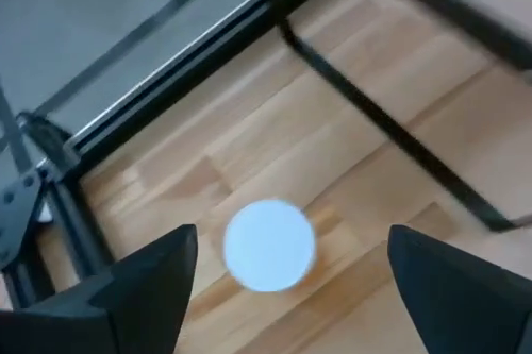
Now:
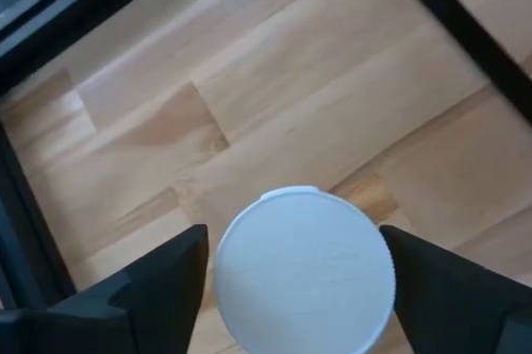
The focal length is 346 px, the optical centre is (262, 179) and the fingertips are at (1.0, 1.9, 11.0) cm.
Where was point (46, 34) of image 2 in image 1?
[116, 134]
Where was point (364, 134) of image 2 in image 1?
[317, 176]
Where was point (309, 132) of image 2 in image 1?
[282, 178]
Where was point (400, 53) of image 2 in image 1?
[334, 125]
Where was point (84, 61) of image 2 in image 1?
[137, 148]
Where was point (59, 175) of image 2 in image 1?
[122, 222]
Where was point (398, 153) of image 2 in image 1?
[338, 185]
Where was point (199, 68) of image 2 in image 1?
[211, 145]
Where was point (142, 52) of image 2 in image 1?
[174, 139]
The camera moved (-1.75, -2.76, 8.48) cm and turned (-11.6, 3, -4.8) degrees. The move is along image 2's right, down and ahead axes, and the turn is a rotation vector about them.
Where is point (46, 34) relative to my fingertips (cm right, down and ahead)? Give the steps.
Same point in image 1: (116, 134)
Lens distortion: small
Without the rotation = (116, 134) rotated by (11.6, -3, 4.8) degrees = (93, 44)
Shift in x = 93 - 46 = 47 px
Pixels from centre = 93 - 262 = -169 px
Depth = (focal length · move right - pixels from centre · move ahead) / shift = (346 · (-1.75) - (-169) · 8.48) / 47 = (-605.5 - (-1433.12)) / 47 = 827.62 / 47 = 17.6 cm
Right of the camera ≈ -11.2 cm
Down from the camera ≈ -7.5 cm
Offset = (right, down, depth) - fingertips = (-11.2, -7.5, 17.6) - (1.0, 1.9, 11.0) = (-12.2, -9.4, 6.6) cm
If I closed now, would that point be between the fingertips? no
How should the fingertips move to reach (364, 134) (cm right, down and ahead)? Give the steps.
Same point in image 1: (317, 176)
Lens distortion: small
Without the rotation = (317, 176) rotated by (11.6, -3, 4.8) degrees = (303, 109)
Shift in x = 303 - 364 = -61 px
Pixels from centre = 303 - 262 = 41 px
Depth = (focal length · move right - pixels from centre · move ahead) / shift = (346 · (-1.75) - 41 · 8.48) / (-61) = (-605.5 - 347.68) / (-61) = -953.18 / (-61) = 15.6 cm
Right of the camera = (x - centre x) · depth / focal length = (364 - 262) · 15.6 / 346 = 4.6 cm
Down from the camera = (y - centre y) · depth / focal length = (134 - 179) · 15.6 / 346 = -2.0 cm
Offset = (right, down, depth) - fingertips = (4.6, -2.0, 15.6) - (1.0, 1.9, 11.0) = (3.6, -3.9, 4.6) cm
If I closed now, would that point be between the fingertips? no
